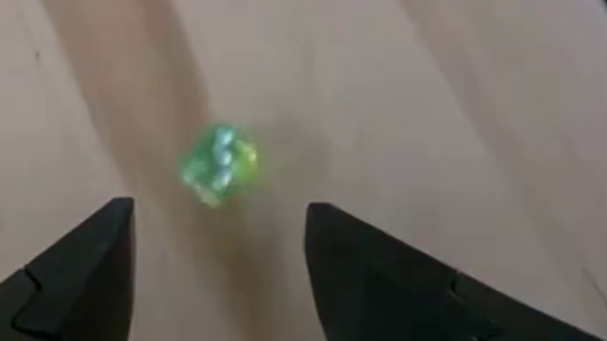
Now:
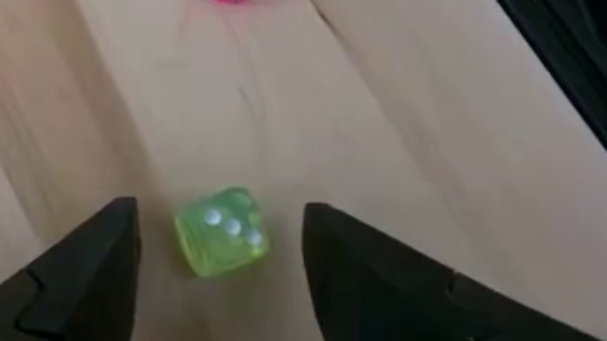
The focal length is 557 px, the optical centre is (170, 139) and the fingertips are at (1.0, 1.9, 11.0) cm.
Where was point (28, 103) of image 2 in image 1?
[102, 33]
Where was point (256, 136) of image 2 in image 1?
[304, 76]
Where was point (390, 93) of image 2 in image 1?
[441, 44]
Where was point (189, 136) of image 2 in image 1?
[242, 72]
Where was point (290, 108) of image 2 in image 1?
[339, 51]
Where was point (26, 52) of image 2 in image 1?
out of view
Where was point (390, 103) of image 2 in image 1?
[441, 53]
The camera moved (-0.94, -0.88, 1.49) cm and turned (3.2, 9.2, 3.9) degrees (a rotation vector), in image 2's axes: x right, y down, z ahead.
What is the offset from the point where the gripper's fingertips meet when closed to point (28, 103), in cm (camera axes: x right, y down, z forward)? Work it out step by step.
Match in image 1: (102, 33)
Lens distortion: small
Corrected for the turn = (102, 33) rotated by (-3.2, -9.2, -3.9) degrees = (3, 70)
Parallax in y = 70 − 103 = -33 px
Pixels from centre = 70 − 139 = -69 px
Depth = (focal length × move down − pixels from centre × move ahead) ÷ parallax = (557 × (-0.88) − (-69) × 1.49) ÷ (-33) = (-490.16 − (-102.81)) ÷ (-33) = -387.35 ÷ (-33) = 11.7 cm
Right of the camera = (x − centre x) × depth ÷ focal length = (28 − 170) × 11.7 ÷ 557 = -3.0 cm
Down from the camera = (y − centre y) × depth ÷ focal length = (103 − 139) × 11.7 ÷ 557 = -0.8 cm
From the fingertips = (right, down, depth) − fingertips = (-3.0, -0.8, 11.7) − (1.0, 1.9, 11.0) = (-4.0, -2.7, 0.7) cm
Between the fingers? no
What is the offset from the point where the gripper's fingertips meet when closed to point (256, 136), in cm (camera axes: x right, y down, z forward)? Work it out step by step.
Match in image 1: (304, 76)
Lens distortion: small
Corrected for the turn = (304, 76) rotated by (-3.2, -9.2, -3.9) degrees = (208, 103)
Parallax in x = 208 − 256 = -48 px
Pixels from centre = 208 − 170 = 38 px
Depth = (focal length × move right − pixels from centre × move ahead) ÷ parallax = (557 × (-0.94) − 38 × 1.49) ÷ (-48) = (-523.58 − 56.62) ÷ (-48) = -580.2 ÷ (-48) = 12.1 cm
Right of the camera = (x − centre x) × depth ÷ focal length = (256 − 170) × 12.1 ÷ 557 = 1.9 cm
Down from the camera = (y − centre y) × depth ÷ focal length = (136 − 139) × 12.1 ÷ 557 = -0.1 cm
From the fingertips = (right, down, depth) − fingertips = (1.9, -0.1, 12.1) − (1.0, 1.9, 11.0) = (0.9, -2.0, 1.1) cm
Between the fingers? no
